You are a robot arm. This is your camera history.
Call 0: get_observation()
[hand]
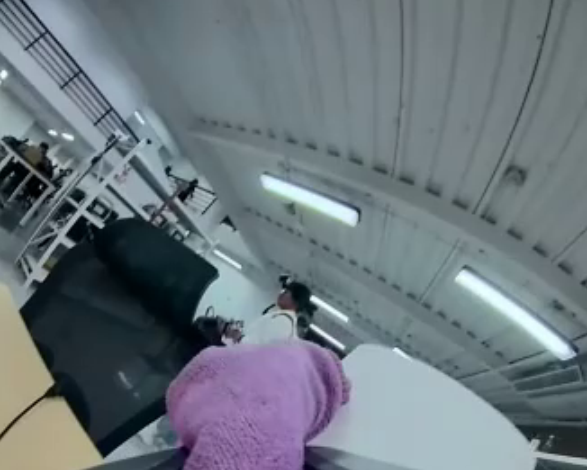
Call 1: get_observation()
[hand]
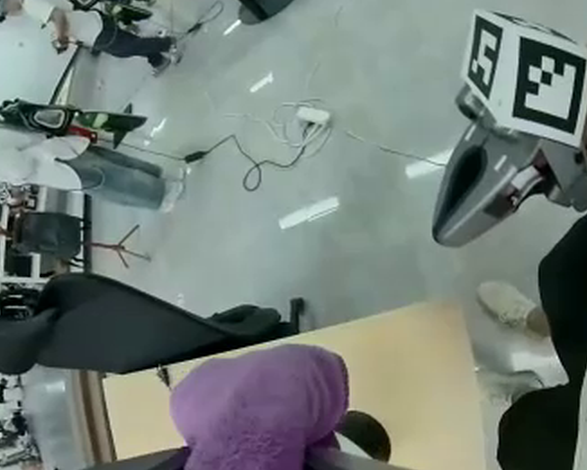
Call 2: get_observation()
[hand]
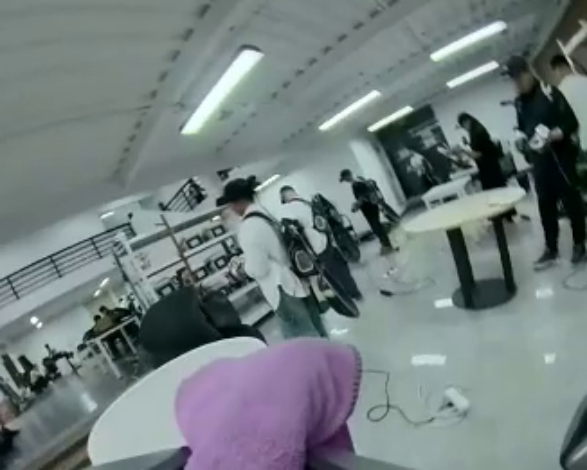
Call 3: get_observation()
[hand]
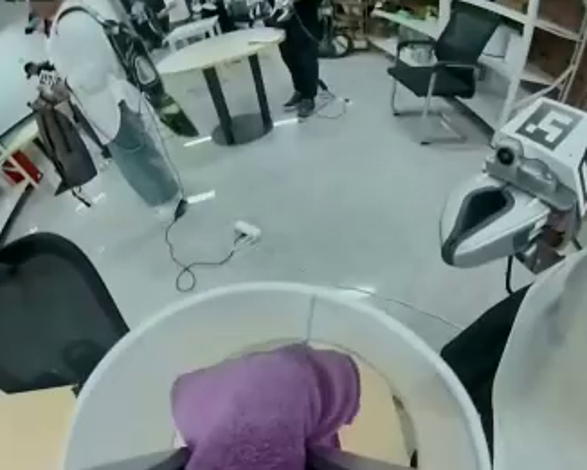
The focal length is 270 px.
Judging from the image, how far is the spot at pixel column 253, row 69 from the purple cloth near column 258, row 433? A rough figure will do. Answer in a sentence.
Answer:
It comes to 2.5 m.
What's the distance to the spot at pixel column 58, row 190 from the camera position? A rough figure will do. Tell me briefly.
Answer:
Estimated at 2.6 m.
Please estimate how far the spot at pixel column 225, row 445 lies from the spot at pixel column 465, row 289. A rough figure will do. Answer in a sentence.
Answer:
The distance is about 1.5 m.
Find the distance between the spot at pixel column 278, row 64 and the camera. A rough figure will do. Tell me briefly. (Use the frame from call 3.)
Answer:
Depth: 3.6 m.
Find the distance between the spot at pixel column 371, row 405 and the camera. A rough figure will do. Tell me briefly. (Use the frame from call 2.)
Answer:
Approximately 1.4 m.
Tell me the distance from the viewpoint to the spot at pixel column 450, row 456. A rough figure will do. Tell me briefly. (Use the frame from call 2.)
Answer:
Close to 0.9 m.
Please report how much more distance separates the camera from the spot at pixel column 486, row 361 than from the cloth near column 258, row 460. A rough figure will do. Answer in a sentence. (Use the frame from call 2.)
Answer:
The spot at pixel column 486, row 361 sits 1.3 m further back.
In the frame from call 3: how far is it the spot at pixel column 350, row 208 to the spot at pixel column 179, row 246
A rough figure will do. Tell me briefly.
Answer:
Best guess: 1.1 m.
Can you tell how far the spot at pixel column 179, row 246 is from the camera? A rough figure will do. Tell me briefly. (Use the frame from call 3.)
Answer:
About 1.7 m.
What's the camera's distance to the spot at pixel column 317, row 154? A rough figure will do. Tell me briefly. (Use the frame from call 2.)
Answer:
About 5.3 m.
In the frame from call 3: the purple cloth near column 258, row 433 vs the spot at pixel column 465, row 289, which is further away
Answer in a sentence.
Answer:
The spot at pixel column 465, row 289 lies farther out.
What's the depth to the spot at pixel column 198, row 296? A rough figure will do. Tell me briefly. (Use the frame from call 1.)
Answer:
Approximately 1.5 m.
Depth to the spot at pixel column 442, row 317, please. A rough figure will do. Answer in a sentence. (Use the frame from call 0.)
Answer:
I'd say 3.6 m.
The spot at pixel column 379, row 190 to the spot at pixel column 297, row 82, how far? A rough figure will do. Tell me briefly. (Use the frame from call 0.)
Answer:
roughly 1.1 m
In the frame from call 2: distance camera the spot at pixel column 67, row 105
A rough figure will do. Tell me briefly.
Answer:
1.8 m, roughly.
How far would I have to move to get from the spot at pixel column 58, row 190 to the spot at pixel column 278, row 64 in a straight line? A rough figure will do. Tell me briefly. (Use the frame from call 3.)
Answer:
Roughly 3.2 m in a straight line.
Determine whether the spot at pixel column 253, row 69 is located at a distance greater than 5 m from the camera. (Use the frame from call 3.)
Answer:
No
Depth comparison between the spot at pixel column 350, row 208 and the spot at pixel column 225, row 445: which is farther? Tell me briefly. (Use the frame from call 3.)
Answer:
The spot at pixel column 350, row 208.
